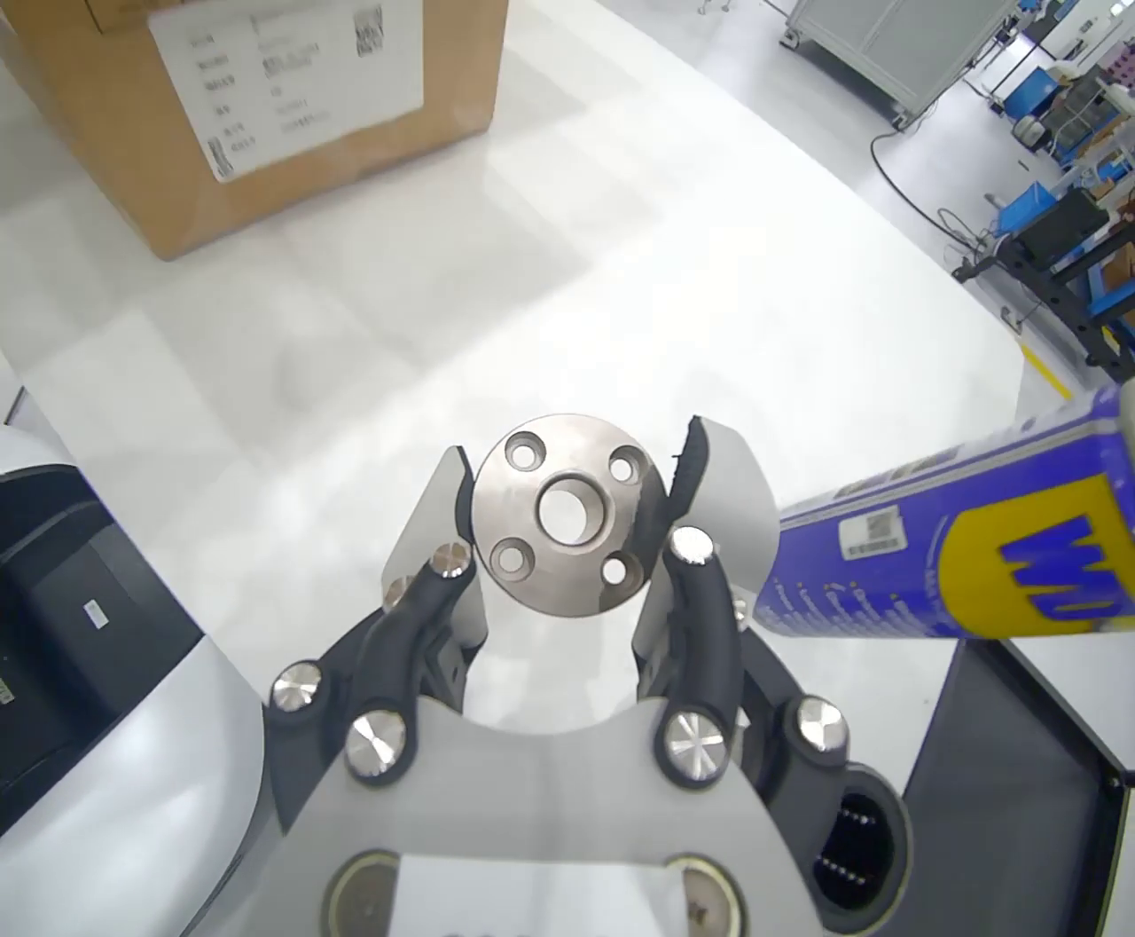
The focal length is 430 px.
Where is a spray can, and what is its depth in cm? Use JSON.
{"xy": [911, 545], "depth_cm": 13.0}
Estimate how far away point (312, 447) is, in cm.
20.0
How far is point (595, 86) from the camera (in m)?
0.35
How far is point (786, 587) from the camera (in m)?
0.18
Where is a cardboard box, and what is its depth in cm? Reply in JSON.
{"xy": [171, 106], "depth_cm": 16.3}
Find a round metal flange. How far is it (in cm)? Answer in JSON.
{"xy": [585, 567], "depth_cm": 11.1}
